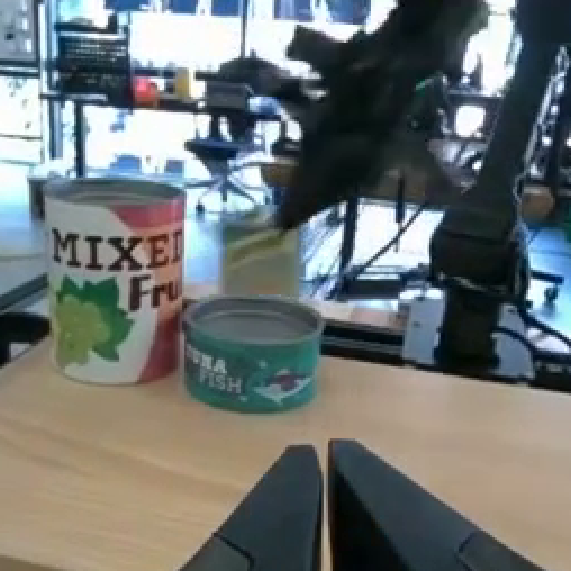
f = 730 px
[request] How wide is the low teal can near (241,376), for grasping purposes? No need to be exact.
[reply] 6 cm.
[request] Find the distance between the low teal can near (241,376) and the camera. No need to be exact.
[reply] 30 cm.
